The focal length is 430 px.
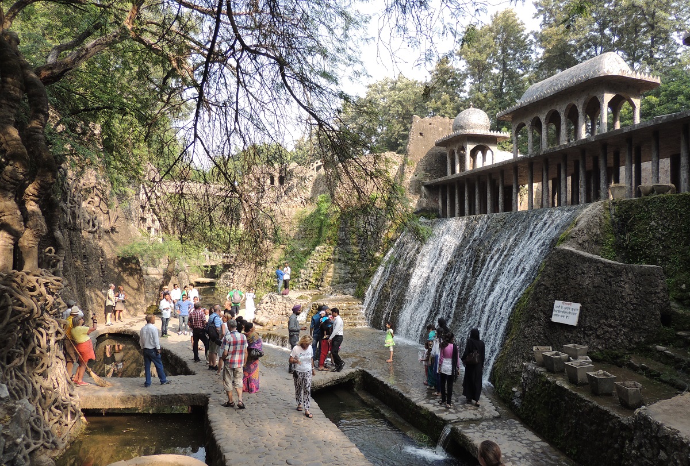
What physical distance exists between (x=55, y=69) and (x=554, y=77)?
45.1 feet

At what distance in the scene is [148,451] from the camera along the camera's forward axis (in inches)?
242

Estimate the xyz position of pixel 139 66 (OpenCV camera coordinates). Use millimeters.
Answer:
(-2995, -2429, 6332)

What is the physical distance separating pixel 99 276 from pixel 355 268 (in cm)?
989

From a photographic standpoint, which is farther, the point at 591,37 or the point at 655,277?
the point at 591,37

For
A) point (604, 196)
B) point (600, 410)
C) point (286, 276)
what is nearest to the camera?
point (600, 410)

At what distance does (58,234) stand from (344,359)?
21.2 ft

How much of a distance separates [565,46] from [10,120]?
90.1ft

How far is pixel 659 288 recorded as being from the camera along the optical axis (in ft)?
22.4

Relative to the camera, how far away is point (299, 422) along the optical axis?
6.07 metres

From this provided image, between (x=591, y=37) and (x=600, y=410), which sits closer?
(x=600, y=410)

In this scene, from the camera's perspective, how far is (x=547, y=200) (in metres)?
14.7

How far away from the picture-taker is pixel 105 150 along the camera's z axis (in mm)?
7789

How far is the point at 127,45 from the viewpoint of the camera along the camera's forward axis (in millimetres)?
6965

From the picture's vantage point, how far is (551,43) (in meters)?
24.7

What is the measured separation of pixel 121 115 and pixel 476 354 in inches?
278

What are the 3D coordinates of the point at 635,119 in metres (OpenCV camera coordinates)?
(8.16, -3.19, 12.20)

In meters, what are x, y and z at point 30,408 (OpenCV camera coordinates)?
(-3.93, 2.20, 5.43)

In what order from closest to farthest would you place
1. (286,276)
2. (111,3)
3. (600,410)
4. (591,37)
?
(600,410), (111,3), (286,276), (591,37)

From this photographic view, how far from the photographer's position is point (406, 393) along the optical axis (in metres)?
7.59

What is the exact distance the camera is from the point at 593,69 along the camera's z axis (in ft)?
39.9

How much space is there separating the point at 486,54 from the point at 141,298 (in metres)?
23.4

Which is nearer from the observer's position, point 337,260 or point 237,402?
point 237,402
